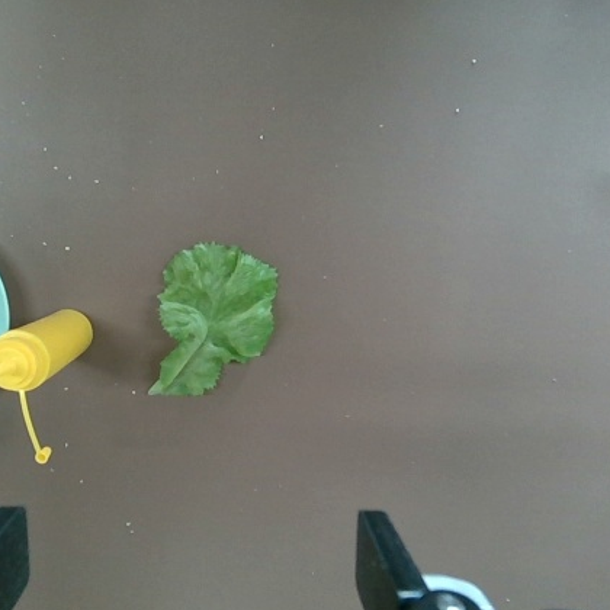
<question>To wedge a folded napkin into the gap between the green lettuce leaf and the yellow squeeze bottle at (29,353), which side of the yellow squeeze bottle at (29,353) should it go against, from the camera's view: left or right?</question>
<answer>right</answer>
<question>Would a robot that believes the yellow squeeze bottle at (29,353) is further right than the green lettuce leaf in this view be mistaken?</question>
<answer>yes</answer>
